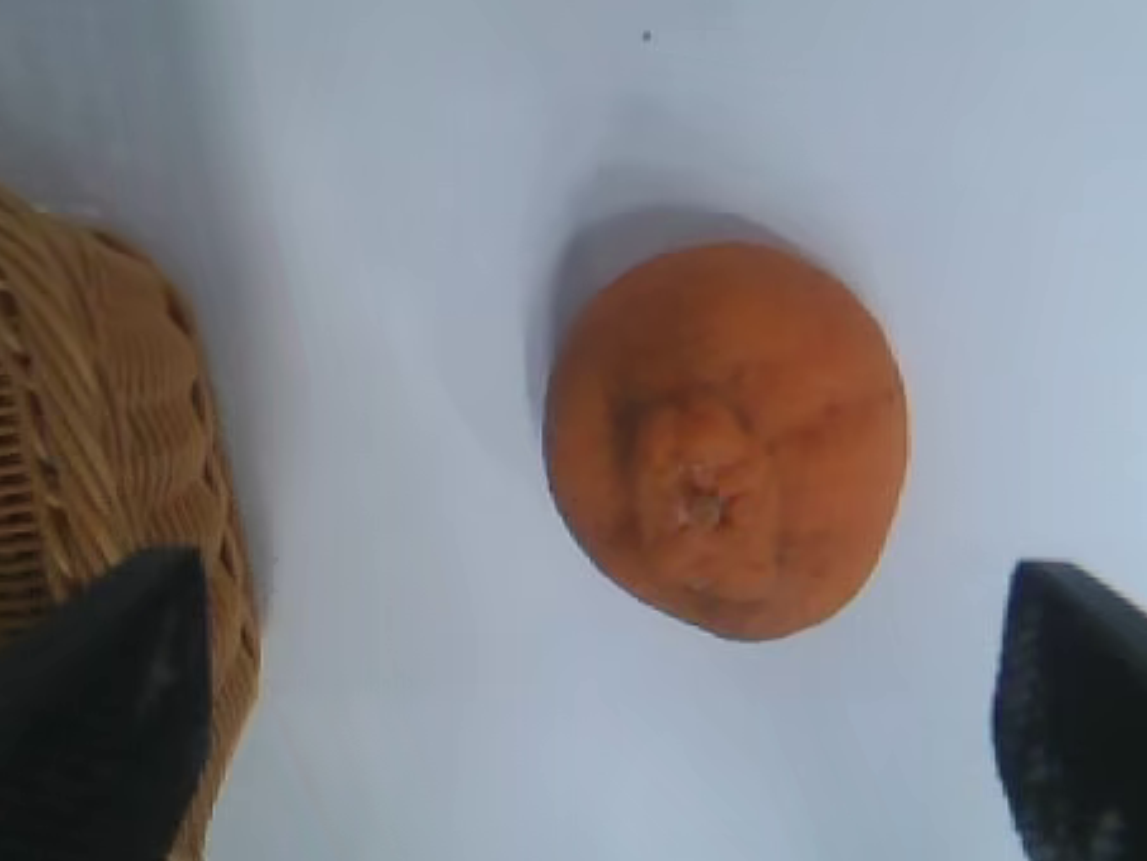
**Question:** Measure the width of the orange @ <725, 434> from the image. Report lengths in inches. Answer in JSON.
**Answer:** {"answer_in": 3.1}

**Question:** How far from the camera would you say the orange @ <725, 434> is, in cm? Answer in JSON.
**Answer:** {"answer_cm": 25.6}

